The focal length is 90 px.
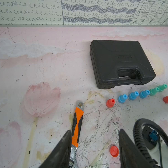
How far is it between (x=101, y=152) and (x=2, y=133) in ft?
0.904

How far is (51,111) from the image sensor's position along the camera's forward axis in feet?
1.027

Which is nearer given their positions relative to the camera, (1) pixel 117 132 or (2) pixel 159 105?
(1) pixel 117 132

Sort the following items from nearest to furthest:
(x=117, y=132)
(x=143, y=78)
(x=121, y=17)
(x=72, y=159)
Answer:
1. (x=72, y=159)
2. (x=117, y=132)
3. (x=143, y=78)
4. (x=121, y=17)

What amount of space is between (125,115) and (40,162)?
280 mm

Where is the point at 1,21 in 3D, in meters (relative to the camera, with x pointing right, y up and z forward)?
(-0.359, 0.256, 0.456)

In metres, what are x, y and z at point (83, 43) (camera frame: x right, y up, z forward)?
(0.001, 0.183, 0.449)

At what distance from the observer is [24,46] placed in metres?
0.408

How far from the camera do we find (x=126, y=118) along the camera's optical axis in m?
0.320

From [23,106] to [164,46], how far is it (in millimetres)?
752

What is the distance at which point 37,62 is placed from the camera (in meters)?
0.383

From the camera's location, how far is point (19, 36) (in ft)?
1.399

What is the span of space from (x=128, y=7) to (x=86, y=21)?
0.247m

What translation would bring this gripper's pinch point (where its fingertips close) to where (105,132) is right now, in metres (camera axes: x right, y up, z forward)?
(0.060, -0.096, 0.203)

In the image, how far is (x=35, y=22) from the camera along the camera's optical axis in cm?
47.9

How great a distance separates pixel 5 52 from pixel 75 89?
0.955 ft

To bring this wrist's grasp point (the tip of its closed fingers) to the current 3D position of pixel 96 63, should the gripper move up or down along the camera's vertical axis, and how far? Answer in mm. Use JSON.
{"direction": "up", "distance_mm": 116}

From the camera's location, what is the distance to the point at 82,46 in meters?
0.442

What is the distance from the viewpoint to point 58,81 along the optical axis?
0.357 metres

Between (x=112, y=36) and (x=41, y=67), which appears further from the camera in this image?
(x=112, y=36)

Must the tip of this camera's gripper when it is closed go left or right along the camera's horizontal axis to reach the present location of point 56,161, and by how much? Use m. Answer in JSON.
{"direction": "left", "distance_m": 0.029}

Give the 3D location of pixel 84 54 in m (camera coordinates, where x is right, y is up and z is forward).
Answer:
(0.006, 0.124, 0.422)

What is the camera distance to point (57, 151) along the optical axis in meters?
0.071

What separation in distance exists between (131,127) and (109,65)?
217 mm

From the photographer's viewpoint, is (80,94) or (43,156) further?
(80,94)

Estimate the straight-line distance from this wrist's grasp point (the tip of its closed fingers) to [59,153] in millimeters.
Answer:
39

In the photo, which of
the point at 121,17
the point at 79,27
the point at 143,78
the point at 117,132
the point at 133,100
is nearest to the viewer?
the point at 117,132
